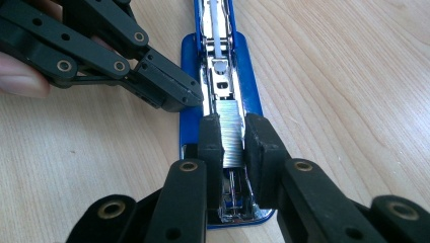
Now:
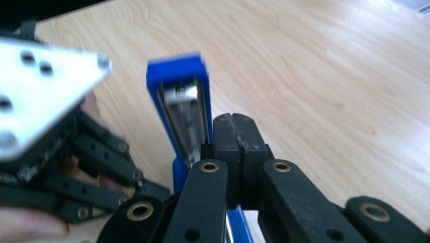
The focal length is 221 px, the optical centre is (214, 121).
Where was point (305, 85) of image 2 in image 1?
out of view
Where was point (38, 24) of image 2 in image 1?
out of view
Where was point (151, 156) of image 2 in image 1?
[158, 35]
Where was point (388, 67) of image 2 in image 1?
out of view
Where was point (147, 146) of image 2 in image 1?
[154, 23]
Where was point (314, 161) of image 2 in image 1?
[355, 68]
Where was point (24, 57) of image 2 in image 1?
out of view
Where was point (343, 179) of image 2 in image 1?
[384, 93]
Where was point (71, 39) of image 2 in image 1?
out of view
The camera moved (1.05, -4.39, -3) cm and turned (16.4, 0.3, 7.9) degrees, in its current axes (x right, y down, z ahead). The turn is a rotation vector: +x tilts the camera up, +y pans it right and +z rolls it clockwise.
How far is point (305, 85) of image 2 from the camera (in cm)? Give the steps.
Same point in image 1: out of view, so can't triangulate
Estimated depth ≈ 26.2 cm
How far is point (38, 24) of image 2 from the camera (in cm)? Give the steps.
Same point in image 1: out of view, so can't triangulate
Estimated depth ≈ 34.8 cm
